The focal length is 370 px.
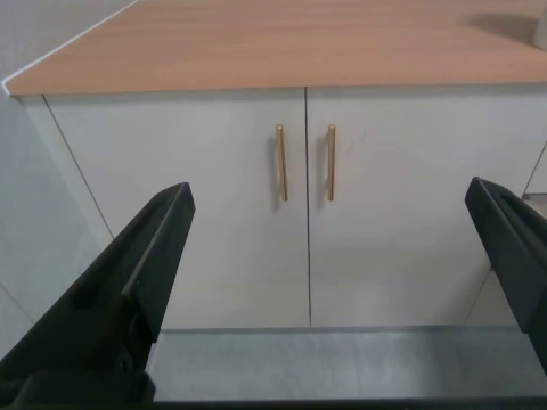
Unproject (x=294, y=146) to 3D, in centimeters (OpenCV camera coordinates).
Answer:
(3.6, -9.7, 62.6)

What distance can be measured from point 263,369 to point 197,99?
751mm

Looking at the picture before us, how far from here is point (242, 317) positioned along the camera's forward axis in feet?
3.13

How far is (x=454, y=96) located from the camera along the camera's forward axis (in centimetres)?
54.8

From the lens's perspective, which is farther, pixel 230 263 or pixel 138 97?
pixel 230 263

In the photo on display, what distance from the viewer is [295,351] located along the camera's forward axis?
103.9 cm

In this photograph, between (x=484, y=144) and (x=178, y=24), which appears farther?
(x=178, y=24)

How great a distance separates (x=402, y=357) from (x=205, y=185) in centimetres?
72.8

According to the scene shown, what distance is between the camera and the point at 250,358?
1034mm

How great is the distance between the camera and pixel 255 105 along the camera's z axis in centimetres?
58.2

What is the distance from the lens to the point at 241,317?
0.95 meters

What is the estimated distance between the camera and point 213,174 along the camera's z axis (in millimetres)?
671

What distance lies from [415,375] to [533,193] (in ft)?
1.87

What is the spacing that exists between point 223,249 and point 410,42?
0.54m

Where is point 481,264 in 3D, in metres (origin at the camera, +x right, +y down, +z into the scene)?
(0.460, 0.133, 0.781)

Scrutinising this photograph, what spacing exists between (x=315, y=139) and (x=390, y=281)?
0.42m

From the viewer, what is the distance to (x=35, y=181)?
640 mm

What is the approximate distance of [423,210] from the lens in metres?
0.69

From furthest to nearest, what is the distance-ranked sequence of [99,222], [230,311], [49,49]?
[230,311]
[99,222]
[49,49]

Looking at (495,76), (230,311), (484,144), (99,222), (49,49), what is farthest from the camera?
(230,311)

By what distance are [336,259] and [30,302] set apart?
559mm

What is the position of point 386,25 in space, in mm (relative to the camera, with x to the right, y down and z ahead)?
(222, -350, 714)

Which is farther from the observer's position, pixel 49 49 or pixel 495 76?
pixel 49 49
